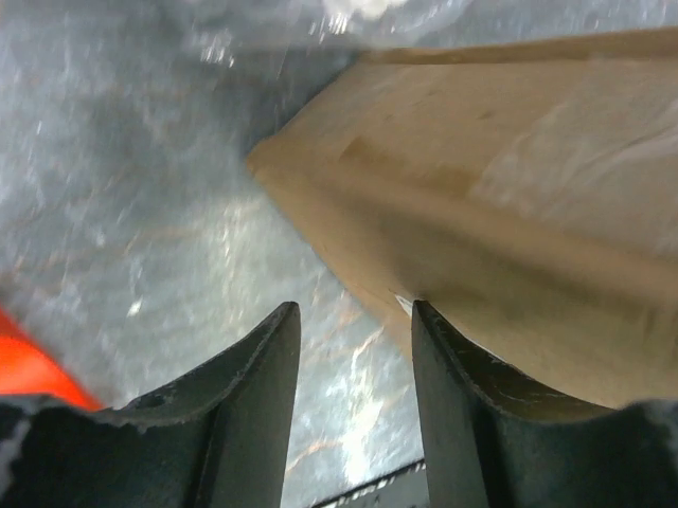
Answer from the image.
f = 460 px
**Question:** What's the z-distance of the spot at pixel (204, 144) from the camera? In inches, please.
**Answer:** 7.2 in

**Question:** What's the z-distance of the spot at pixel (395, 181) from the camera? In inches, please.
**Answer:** 5.1 in

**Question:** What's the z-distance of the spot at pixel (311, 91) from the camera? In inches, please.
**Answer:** 7.7 in

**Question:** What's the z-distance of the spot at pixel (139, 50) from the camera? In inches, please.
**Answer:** 6.3 in

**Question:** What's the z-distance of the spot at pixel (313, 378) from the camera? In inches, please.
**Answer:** 10.0 in

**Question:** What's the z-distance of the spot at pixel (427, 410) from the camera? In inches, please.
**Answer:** 4.4 in

